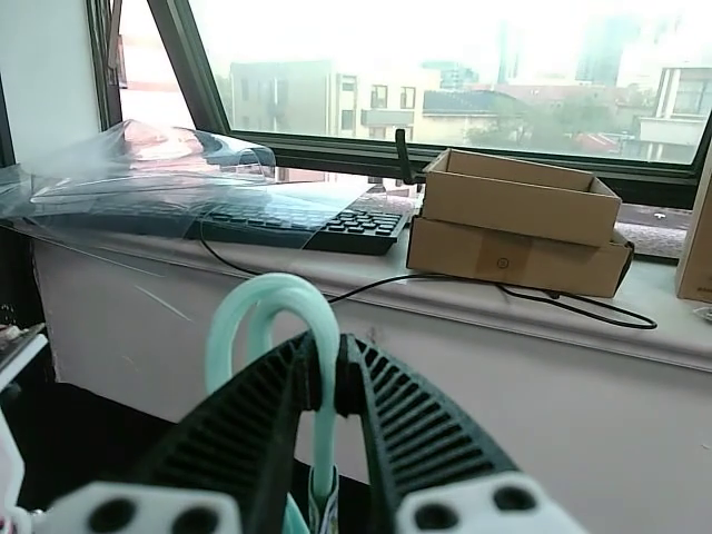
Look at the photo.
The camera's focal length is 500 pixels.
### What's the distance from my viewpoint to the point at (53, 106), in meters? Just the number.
0.739

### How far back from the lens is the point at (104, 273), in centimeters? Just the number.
65.1

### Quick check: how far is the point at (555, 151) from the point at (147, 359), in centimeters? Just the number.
67.2

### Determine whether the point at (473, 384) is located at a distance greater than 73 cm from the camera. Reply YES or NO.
NO

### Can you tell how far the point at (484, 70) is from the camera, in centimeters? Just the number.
77.6

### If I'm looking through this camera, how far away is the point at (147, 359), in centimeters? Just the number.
68.4

